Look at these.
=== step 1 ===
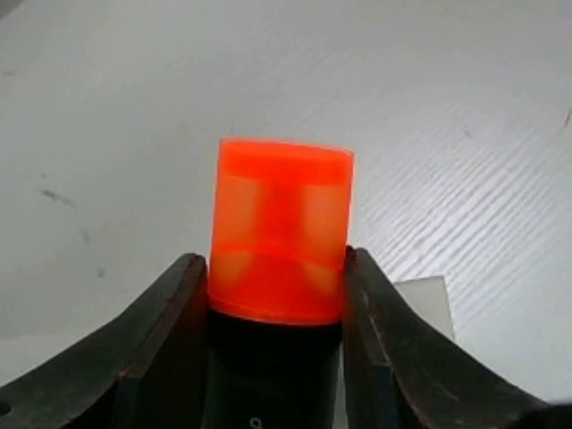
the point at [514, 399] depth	7.9 cm
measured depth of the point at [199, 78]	39.0 cm
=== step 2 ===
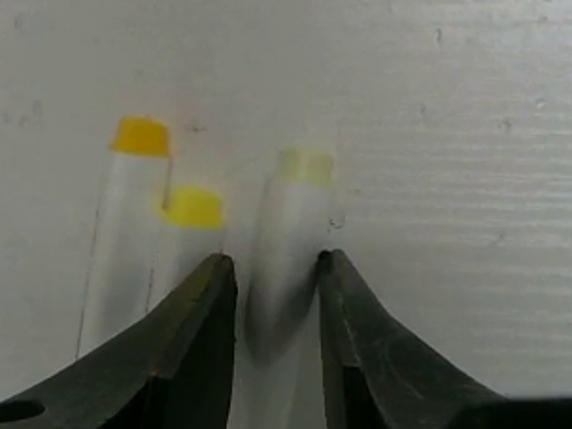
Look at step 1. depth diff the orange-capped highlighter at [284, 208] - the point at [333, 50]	-24.6 cm
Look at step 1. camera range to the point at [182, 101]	38.8 cm
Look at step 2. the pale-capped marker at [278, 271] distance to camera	14.9 cm
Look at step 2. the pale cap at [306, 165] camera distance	14.9 cm
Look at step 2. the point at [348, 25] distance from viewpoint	14.5 cm
